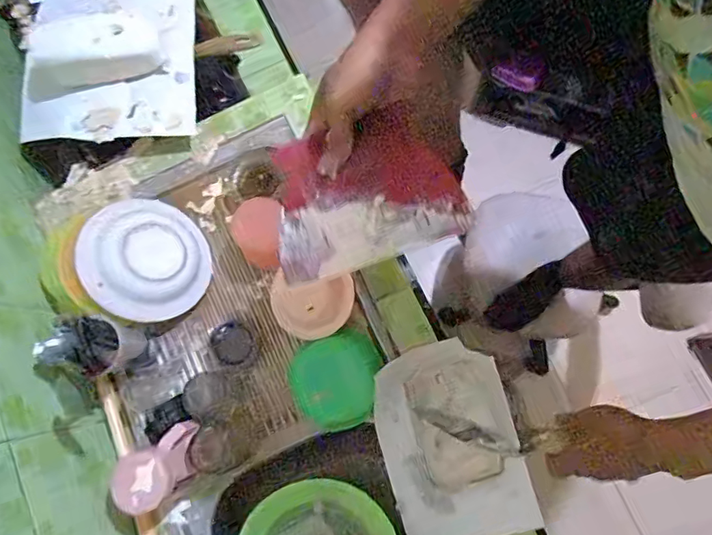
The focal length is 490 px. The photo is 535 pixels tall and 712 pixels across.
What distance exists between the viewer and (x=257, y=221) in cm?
72.7

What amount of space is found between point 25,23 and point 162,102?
0.440m

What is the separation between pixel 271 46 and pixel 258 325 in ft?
2.181

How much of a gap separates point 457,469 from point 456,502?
0.318 feet

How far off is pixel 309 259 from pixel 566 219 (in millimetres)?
1051

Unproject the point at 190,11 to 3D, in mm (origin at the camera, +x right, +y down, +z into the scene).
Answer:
(-306, -471, 897)

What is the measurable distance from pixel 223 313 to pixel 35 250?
14.27 inches

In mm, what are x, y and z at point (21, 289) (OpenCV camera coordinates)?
(-561, 36, 814)

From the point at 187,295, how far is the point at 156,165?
0.861 feet

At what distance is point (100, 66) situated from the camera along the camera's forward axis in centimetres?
83.1

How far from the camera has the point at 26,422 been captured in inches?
26.27

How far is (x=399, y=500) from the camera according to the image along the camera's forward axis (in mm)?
762

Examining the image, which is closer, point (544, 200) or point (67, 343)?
point (67, 343)

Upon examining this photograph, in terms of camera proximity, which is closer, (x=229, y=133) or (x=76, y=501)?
(x=76, y=501)

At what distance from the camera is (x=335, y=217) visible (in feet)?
1.411

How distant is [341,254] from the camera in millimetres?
424

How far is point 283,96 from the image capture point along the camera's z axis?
0.910 metres

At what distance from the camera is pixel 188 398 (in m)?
0.756

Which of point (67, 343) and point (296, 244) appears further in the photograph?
point (67, 343)

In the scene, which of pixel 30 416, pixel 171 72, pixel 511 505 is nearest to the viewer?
pixel 30 416

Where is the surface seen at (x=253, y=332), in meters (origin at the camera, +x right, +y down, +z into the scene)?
(-0.175, 0.112, 0.831)

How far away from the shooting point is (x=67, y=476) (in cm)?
69.0

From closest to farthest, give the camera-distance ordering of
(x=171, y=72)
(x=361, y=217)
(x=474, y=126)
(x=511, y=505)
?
(x=361, y=217)
(x=511, y=505)
(x=171, y=72)
(x=474, y=126)
